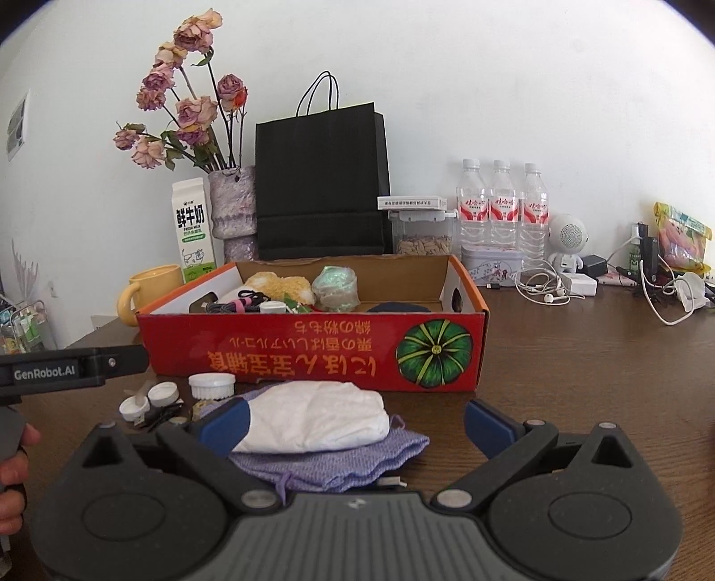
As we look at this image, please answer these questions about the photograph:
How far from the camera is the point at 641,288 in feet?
1.612

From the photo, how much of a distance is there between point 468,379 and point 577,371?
4.96 inches

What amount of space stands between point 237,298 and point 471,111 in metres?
0.570

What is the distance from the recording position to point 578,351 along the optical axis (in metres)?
0.305

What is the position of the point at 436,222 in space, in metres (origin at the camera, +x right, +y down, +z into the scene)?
(0.131, -0.169, 0.533)

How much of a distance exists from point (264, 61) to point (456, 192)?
21.73 inches

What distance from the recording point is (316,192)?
57.8cm

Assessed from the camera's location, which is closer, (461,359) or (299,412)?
(299,412)

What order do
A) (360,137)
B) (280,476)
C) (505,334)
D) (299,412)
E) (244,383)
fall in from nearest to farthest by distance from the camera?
(280,476)
(299,412)
(244,383)
(505,334)
(360,137)

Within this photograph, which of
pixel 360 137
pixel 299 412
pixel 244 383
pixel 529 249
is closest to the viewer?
pixel 299 412

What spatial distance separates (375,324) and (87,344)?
0.471 metres

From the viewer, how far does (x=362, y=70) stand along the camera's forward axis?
1.823ft

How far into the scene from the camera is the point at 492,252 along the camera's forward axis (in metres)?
0.519

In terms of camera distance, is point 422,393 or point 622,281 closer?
point 422,393

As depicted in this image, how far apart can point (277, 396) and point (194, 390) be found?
79 millimetres

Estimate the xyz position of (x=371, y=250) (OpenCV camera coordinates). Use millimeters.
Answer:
(23, -129, 589)

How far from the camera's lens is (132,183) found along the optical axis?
2.586 ft

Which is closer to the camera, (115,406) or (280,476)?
(280,476)

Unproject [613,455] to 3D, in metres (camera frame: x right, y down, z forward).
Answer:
(0.068, 0.035, 0.064)

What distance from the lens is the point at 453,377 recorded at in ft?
0.841

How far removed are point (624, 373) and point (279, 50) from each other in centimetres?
87.9

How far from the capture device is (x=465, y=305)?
304mm

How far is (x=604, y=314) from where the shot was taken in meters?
0.395
